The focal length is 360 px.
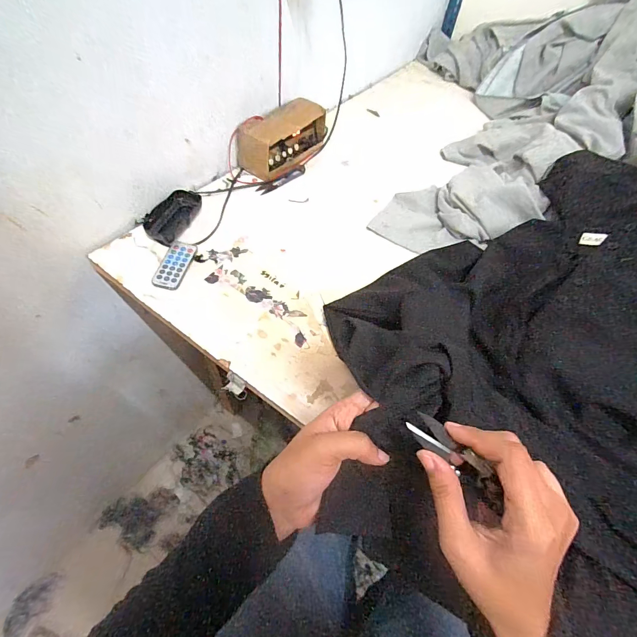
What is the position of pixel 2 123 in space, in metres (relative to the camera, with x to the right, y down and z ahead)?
(-0.330, -0.204, 0.372)

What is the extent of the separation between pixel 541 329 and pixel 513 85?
742 mm

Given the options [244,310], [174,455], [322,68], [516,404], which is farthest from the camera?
[174,455]

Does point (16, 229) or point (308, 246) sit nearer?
point (16, 229)

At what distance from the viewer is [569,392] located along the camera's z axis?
16.64 inches

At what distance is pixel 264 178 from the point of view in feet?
2.154

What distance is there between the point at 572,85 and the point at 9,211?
110.3 centimetres

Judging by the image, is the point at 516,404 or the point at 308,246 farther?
the point at 308,246

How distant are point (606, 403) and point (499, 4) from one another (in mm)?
1108

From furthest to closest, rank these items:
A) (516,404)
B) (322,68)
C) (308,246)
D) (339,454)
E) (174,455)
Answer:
(174,455) → (322,68) → (308,246) → (516,404) → (339,454)

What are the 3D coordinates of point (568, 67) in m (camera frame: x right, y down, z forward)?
(0.574, -0.576, 0.820)

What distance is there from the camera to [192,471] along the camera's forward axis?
3.479 ft

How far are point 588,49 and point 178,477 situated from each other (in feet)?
4.912

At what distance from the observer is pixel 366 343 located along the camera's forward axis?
12.69 inches

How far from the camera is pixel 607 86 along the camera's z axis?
710 mm

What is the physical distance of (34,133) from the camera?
15.73 inches

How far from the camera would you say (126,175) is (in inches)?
20.24

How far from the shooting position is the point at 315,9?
62.5 centimetres

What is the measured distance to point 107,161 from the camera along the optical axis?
482 mm

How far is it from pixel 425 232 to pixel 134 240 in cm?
47.4

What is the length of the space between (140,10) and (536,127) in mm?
720

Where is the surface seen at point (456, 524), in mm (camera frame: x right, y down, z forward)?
(89, 133, 229)

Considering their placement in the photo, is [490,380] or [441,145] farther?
[441,145]
